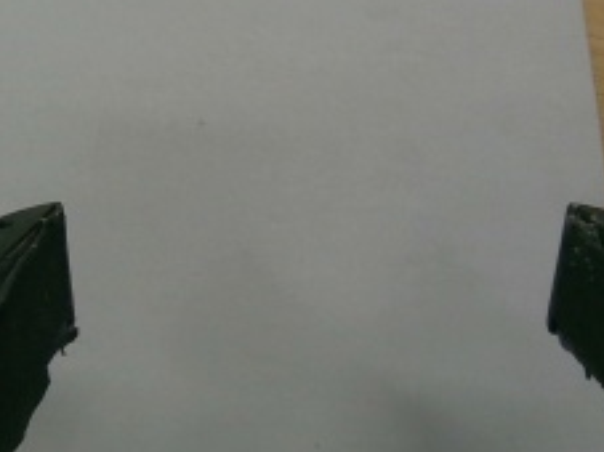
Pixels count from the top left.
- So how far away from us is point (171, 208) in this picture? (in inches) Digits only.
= 6.2
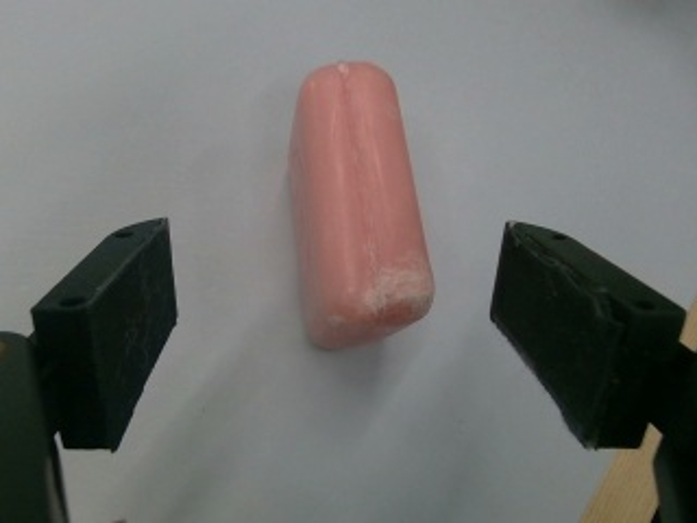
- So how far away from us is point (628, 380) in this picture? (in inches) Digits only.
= 3.0
